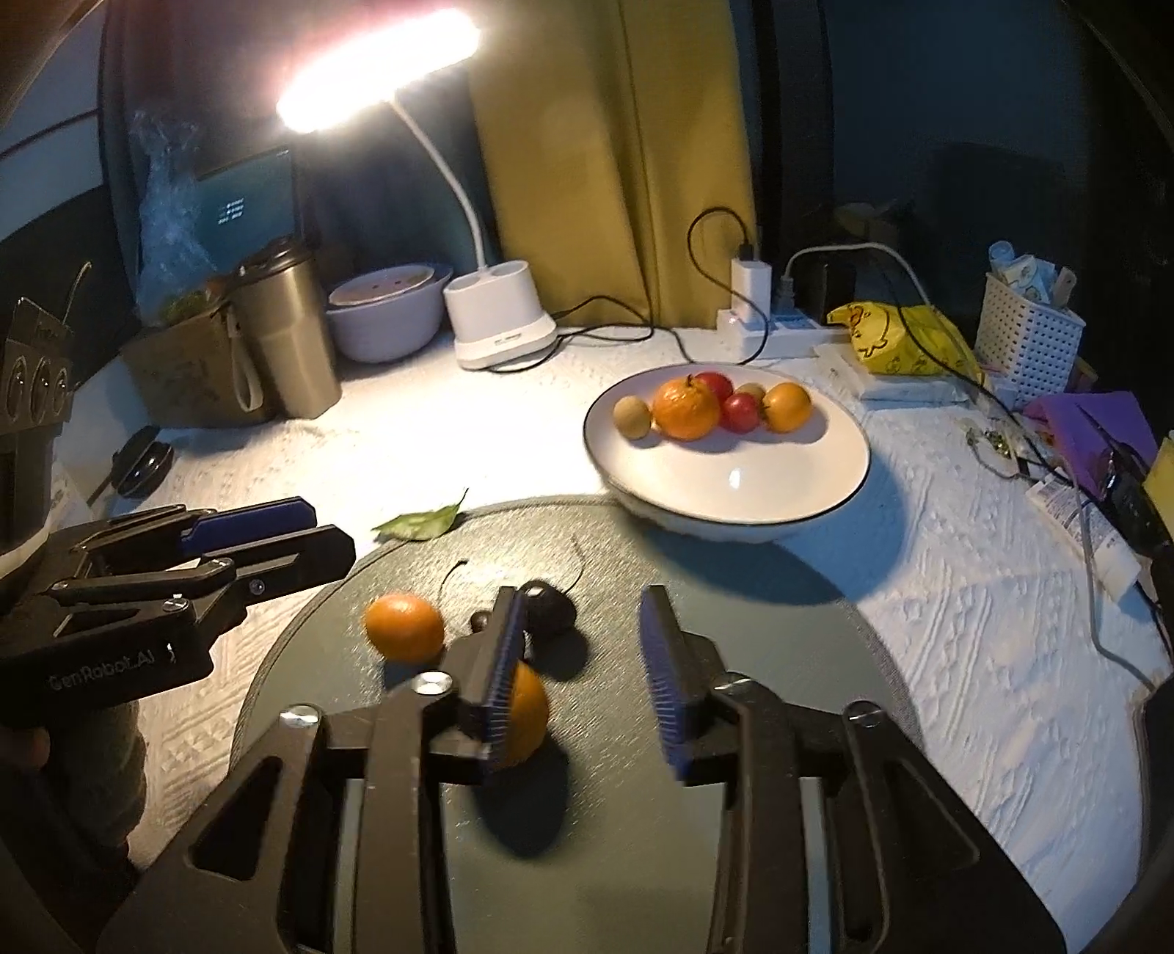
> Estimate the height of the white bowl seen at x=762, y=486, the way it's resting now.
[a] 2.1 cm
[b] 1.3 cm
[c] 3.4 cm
[c] 3.4 cm
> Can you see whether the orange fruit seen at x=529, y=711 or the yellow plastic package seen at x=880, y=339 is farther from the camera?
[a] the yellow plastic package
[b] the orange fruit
[a] the yellow plastic package
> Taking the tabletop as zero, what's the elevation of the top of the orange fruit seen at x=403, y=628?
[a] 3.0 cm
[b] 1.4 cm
[a] 3.0 cm
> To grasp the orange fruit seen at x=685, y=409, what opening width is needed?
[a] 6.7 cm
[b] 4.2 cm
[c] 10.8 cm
[b] 4.2 cm
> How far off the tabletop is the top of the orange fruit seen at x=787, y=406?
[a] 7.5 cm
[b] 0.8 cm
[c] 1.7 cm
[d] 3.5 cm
[d] 3.5 cm
